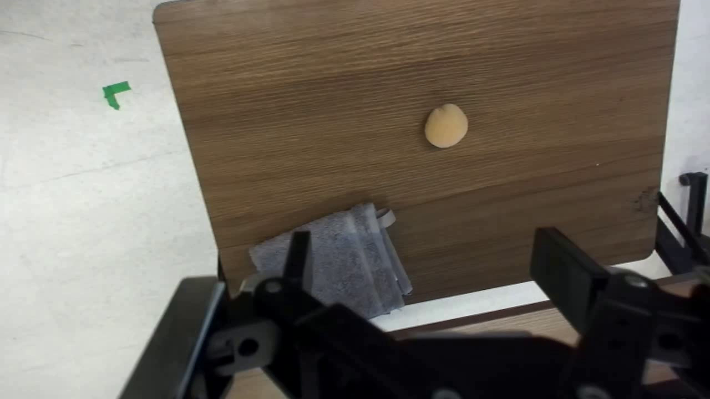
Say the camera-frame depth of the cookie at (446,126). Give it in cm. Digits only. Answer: 51.9
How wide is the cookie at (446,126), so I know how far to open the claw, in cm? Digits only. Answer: 5.6
